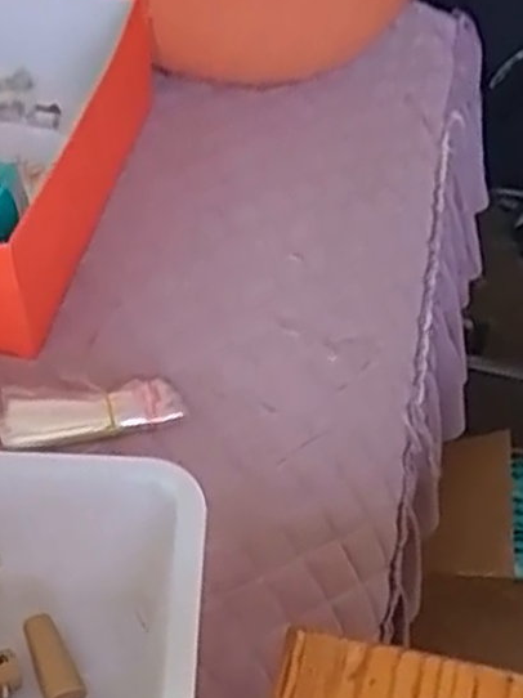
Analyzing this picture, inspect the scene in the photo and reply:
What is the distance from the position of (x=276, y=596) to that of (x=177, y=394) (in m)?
0.15

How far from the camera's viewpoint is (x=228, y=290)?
684 millimetres

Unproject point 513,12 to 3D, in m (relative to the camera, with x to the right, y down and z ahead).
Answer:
(0.245, -0.322, 1.065)

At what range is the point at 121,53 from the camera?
69.9 cm

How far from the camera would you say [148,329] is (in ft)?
2.17

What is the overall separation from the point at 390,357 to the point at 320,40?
0.935ft

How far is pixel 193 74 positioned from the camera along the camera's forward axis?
2.701 feet

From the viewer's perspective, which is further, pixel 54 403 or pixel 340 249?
pixel 340 249

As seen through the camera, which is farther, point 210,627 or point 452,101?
point 452,101

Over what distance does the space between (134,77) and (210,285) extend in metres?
0.17

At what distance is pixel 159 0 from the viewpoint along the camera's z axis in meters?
0.75

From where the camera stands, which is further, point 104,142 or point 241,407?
point 104,142

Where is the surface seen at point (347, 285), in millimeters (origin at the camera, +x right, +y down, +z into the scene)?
(59, -41, 712)

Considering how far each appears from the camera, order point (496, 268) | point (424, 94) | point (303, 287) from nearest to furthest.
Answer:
point (303, 287)
point (424, 94)
point (496, 268)

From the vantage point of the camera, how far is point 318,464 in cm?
60.7

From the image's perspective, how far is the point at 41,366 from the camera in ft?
2.07

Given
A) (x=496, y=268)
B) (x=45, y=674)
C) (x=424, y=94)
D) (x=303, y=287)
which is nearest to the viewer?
(x=45, y=674)

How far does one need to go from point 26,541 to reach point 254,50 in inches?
18.66

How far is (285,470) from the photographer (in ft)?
1.96

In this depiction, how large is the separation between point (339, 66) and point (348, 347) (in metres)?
0.31

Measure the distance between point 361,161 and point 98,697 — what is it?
0.50 m

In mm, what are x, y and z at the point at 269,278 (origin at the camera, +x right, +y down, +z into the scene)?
(5, -46, 697)

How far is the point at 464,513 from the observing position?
0.87 metres
